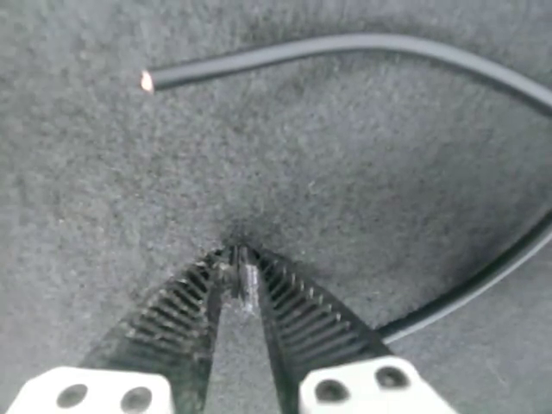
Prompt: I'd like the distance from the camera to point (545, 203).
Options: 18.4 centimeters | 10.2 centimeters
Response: 10.2 centimeters

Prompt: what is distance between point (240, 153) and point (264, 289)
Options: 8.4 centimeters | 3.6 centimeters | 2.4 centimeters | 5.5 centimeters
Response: 3.6 centimeters

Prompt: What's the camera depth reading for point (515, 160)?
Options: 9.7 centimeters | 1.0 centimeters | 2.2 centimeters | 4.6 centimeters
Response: 9.7 centimeters

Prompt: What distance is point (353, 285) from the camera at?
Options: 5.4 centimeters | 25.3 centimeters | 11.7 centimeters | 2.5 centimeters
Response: 11.7 centimeters

